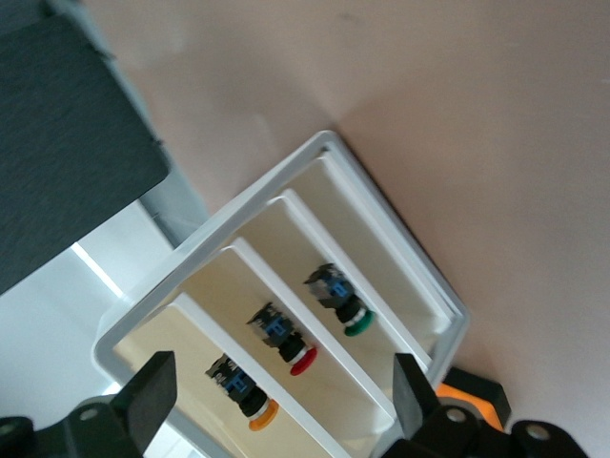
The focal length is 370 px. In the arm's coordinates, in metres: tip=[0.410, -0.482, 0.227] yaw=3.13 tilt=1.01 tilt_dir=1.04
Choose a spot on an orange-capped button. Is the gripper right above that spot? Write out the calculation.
Orange-capped button: at (243, 389)
Spot straight below the gripper: (486, 119)
Offset right in the picture ≈ -0.073 m
Offset up in the picture ≈ -0.208 m
Picture right, in the arm's axes = (cos(yaw), sin(yaw)) = (cos(3.13), sin(3.13)) = (-1.000, 0.012)
Picture up, in the arm's axes = (-sin(yaw), cos(yaw)) = (-0.012, -1.000)
Move = offset right × picture right + offset up × picture up = -0.073 × (-1.000, 0.012) + (-0.208) × (-0.012, -1.000) = (0.075, 0.207) m
New position = tip + move = (0.410, -0.482) + (0.075, 0.207) = (0.485, -0.275) m
Length of the move = √(0.075² + 0.207²) = 0.220 m
Lined up (within 0.02 m)? 0.220 ≥ 0.02, so no
